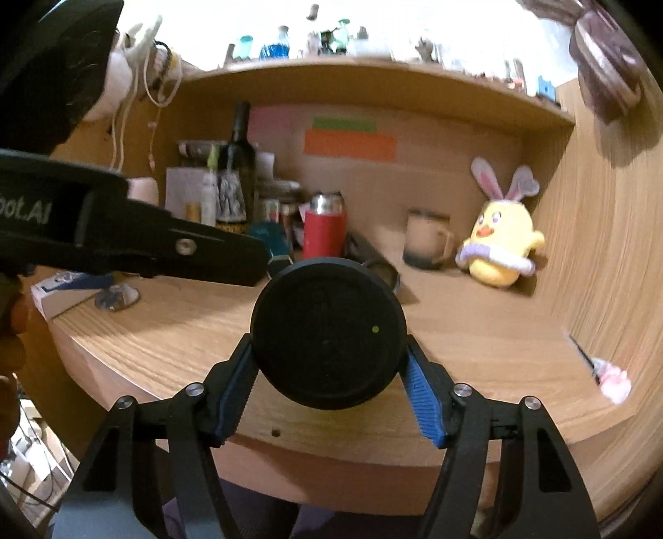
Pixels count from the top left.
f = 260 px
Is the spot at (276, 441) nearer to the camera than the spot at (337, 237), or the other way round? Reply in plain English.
The nearer one is the spot at (276, 441).
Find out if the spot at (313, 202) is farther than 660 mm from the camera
No.
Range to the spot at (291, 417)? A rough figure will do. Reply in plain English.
Roughly 154 mm from the viewpoint.
